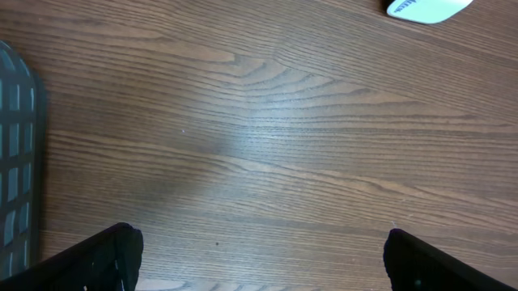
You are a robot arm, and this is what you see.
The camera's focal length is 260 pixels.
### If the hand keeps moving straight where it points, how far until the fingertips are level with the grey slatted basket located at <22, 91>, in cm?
14.8 cm

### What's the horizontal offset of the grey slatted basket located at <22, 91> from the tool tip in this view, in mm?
202 mm to the left

